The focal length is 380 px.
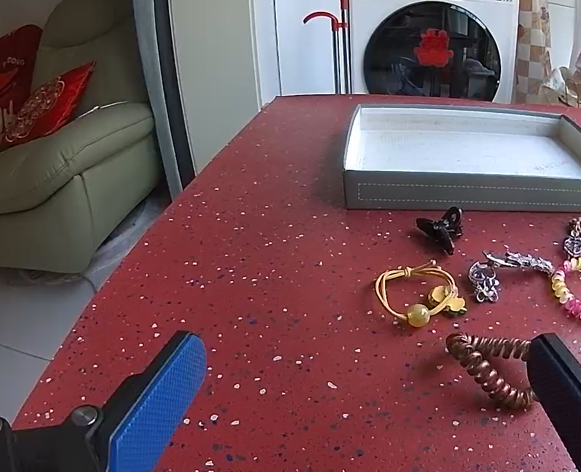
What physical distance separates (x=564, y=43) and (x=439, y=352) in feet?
5.150

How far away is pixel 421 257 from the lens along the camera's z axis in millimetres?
267

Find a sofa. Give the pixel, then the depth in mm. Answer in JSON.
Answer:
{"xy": [48, 147], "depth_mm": 850}

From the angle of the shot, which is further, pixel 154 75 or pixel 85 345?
pixel 154 75

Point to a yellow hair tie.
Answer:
(420,298)

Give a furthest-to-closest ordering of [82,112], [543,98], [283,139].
1. [82,112]
2. [543,98]
3. [283,139]

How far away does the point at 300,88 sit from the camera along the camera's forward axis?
4.495ft

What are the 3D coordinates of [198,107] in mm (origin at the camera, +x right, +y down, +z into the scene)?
(-303, -398, 1155)

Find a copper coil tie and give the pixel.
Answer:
(492,371)

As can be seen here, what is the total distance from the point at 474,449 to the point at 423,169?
29.0cm

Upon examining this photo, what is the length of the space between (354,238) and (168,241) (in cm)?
16.2

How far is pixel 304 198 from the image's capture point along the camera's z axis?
14.23 inches

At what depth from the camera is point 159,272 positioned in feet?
0.965

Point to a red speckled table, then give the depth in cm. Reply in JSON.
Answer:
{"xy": [298, 421], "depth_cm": 17.6}

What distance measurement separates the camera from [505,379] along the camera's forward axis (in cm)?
17.0

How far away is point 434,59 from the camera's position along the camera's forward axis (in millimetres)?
1172

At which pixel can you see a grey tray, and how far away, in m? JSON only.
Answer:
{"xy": [492, 195], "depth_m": 0.294}

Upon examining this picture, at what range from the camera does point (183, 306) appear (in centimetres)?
26.0

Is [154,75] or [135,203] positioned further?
[135,203]

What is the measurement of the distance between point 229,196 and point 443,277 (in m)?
0.229

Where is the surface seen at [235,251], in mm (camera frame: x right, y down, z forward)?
(-44, 13, 305)

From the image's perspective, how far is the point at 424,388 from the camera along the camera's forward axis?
179mm
